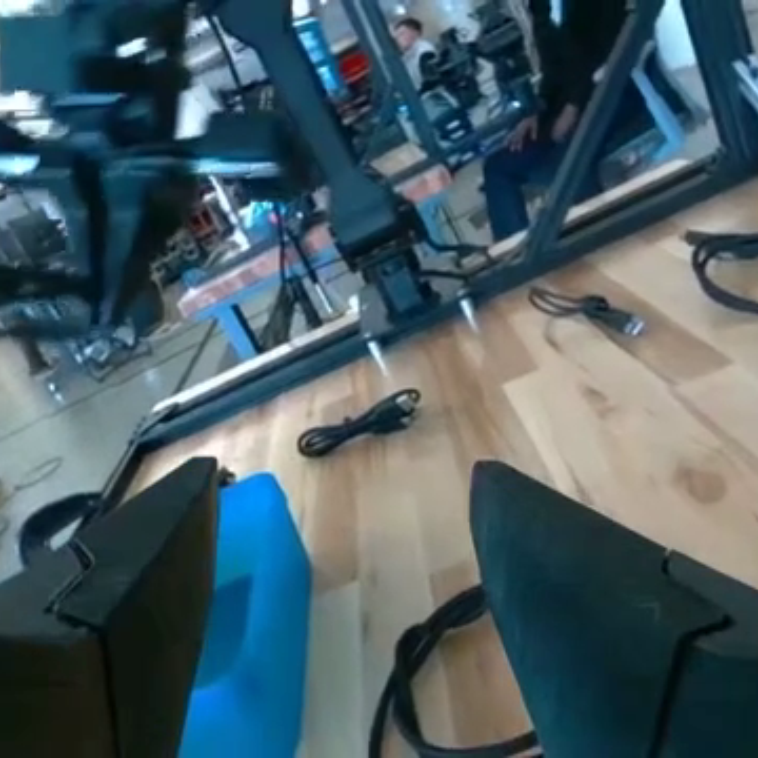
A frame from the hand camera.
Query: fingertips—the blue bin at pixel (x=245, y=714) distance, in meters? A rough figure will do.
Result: 0.24 meters
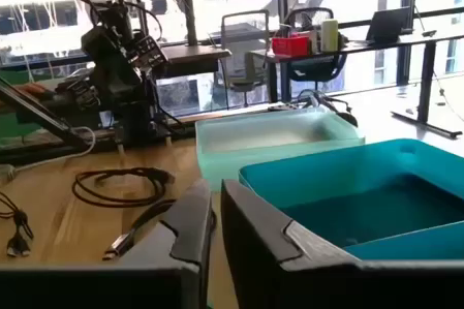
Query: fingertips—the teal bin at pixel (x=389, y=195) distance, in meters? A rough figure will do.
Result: 0.43 meters
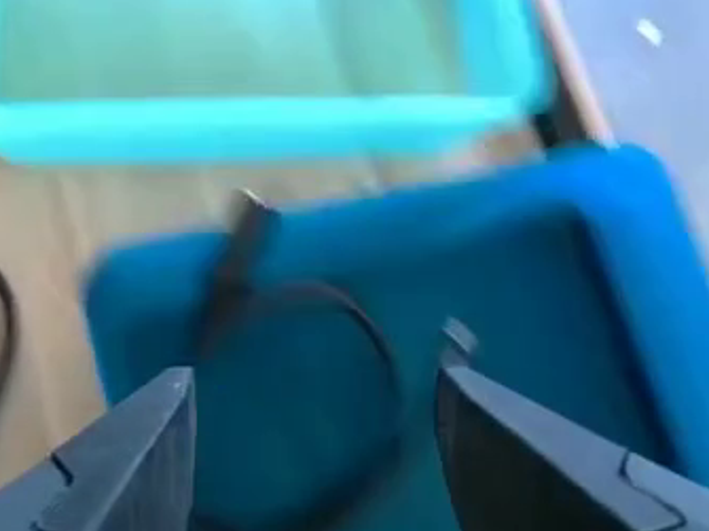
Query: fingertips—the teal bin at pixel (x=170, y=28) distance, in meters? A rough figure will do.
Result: 0.28 meters
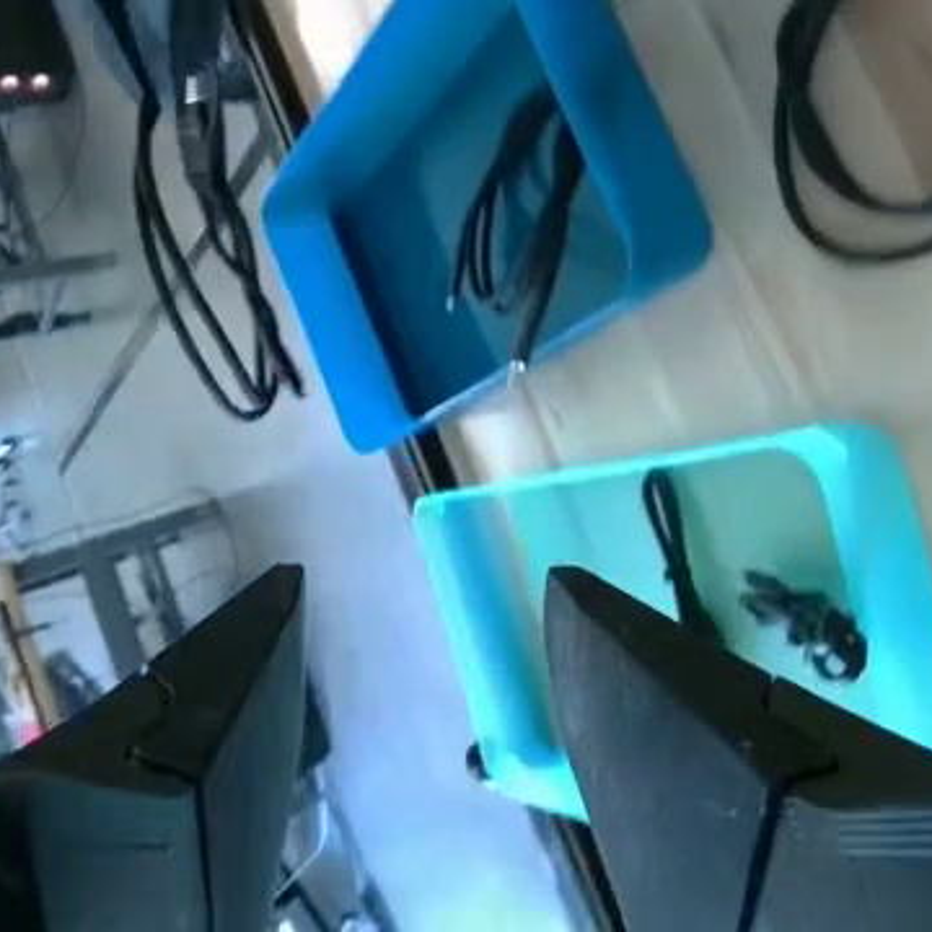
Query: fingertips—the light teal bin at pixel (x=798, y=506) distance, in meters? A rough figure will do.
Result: 0.32 meters
